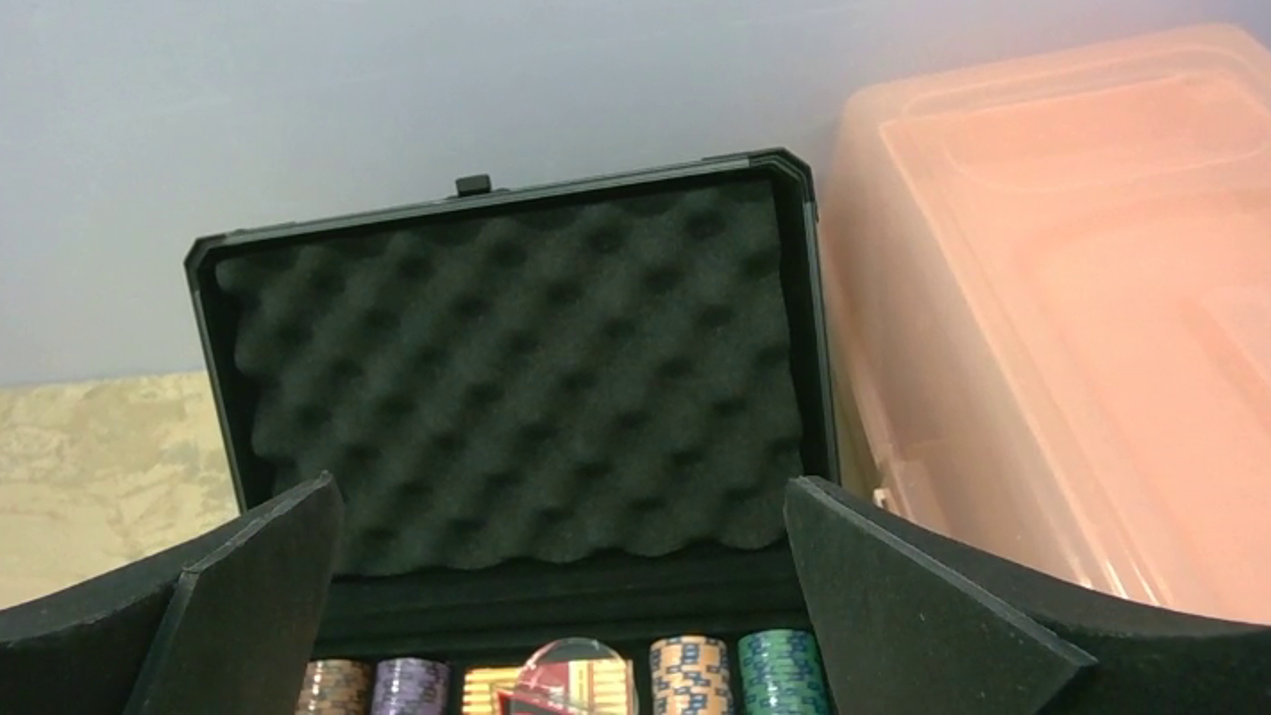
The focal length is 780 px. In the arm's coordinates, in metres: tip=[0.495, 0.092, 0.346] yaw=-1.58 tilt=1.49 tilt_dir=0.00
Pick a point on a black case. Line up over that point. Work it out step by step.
Black case: at (531, 356)
Where the gripper would land: (649, 687)
Offset right in the picture ~ -0.055 m
Offset up in the picture ~ 0.182 m
Picture right, in the arm's axes = (cos(yaw), sin(yaw)) = (cos(-1.58), sin(-1.58)) = (-0.009, -1.000)
Picture up, in the arm's axes = (-sin(yaw), cos(yaw)) = (1.000, -0.009)
Move = offset right * picture right + offset up * picture up = -0.055 * (-0.009, -1.000) + 0.182 * (1.000, -0.009) = (0.182, 0.053) m
New position = tip + move = (0.495, 0.092) + (0.182, 0.053) = (0.677, 0.145) m
Distance to move = sqrt(0.182**2 + 0.053**2) = 0.190 m
Lined up to begin with (within 0.02 m)? 0.190 >= 0.02, so no
